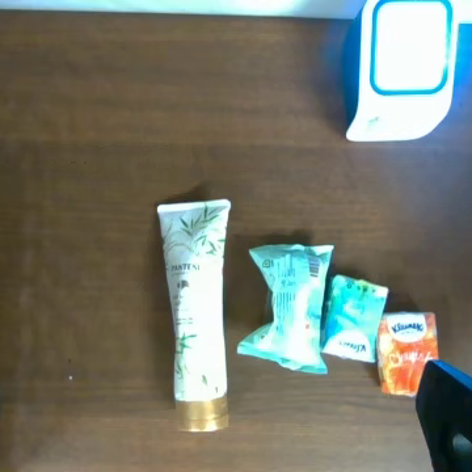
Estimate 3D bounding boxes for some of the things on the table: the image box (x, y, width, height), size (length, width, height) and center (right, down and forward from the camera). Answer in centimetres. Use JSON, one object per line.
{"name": "light blue plastic packet", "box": [237, 245, 96, 129], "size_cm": [11.7, 8.0, 5.0], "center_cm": [4.7, 6.6, 41.3]}
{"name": "white cosmetic tube", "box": [157, 199, 74, 232], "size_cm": [21.0, 6.5, 4.8], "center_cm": [-3.8, 7.2, 40.7]}

